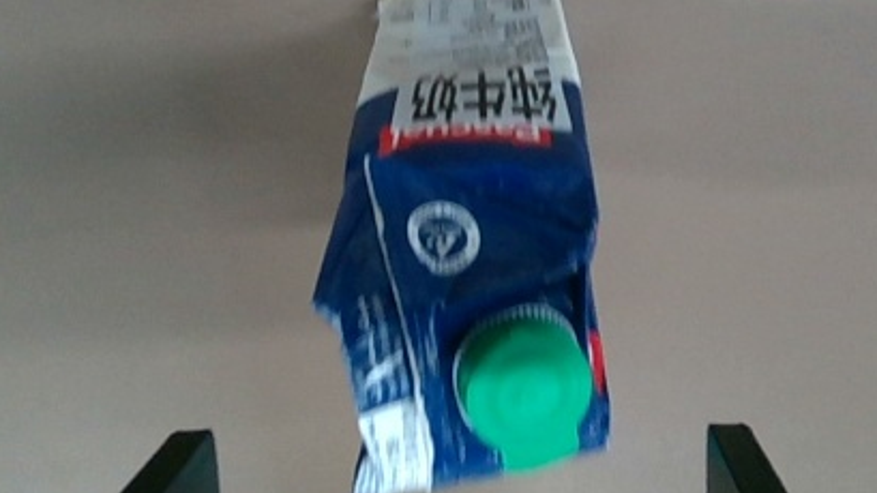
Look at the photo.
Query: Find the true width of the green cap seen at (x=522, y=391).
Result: 31 millimeters
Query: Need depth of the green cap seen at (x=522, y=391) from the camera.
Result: 185 millimeters
